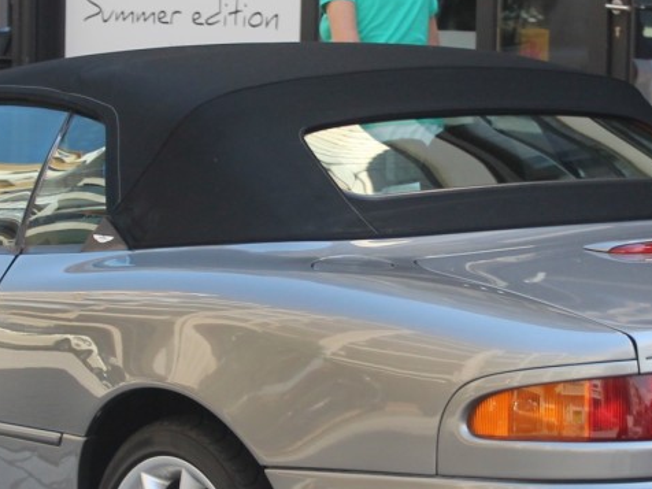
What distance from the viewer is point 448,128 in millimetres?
5374

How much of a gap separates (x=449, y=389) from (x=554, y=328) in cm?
22

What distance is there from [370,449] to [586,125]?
1.48m

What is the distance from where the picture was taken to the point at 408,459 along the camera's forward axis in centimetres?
436

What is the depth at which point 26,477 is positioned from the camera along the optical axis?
5177 millimetres

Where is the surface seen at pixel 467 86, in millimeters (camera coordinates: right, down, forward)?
(333, -370, 5532)

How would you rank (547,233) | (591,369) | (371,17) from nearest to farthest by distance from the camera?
(591,369) < (547,233) < (371,17)

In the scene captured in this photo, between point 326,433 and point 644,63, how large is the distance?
243 inches

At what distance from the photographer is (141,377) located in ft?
15.9

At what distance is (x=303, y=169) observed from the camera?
16.7 feet

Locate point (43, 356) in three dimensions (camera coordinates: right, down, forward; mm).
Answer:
(-615, 244, 5115)

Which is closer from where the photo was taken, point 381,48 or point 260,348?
point 260,348

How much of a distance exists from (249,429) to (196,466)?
0.62 feet

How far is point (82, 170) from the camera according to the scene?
5.39m

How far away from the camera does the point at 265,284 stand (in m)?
4.73

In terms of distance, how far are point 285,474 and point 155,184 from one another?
0.92m

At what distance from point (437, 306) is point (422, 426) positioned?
245mm

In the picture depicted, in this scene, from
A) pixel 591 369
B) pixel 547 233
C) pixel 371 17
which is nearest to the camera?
pixel 591 369

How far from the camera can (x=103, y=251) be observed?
5.19m

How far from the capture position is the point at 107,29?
1357cm

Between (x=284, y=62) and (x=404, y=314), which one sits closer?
(x=404, y=314)

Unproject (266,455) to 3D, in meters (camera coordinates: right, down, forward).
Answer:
(-0.12, 0.41, 4.56)

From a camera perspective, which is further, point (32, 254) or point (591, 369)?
point (32, 254)
